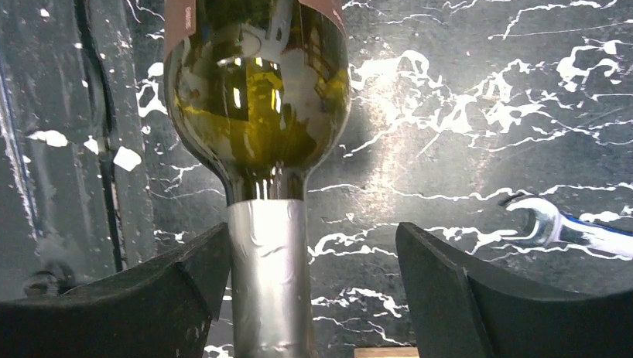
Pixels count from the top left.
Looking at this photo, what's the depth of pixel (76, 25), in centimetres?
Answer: approximately 25 centimetres
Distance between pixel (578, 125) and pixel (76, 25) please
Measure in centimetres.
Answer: approximately 38 centimetres
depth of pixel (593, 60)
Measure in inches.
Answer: approximately 9 inches
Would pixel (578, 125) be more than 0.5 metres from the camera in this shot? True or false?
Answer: false
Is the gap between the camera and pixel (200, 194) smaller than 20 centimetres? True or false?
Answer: false
